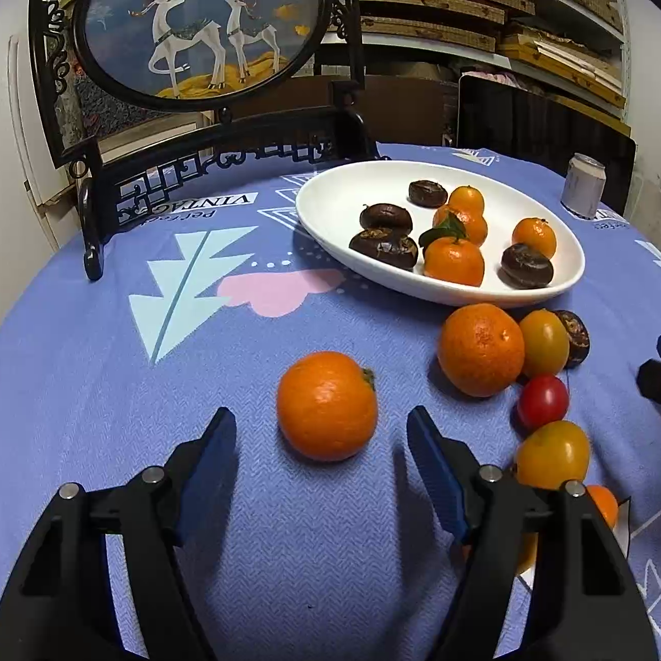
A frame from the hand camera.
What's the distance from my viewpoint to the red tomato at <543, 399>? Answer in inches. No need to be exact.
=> About 5 in.
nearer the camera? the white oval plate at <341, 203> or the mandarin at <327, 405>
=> The mandarin, it seems.
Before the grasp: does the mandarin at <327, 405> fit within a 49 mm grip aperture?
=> Yes
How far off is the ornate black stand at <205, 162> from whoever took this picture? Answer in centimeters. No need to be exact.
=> That's 31 cm.
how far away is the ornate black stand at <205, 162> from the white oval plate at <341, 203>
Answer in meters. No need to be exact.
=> Around 0.18 m.
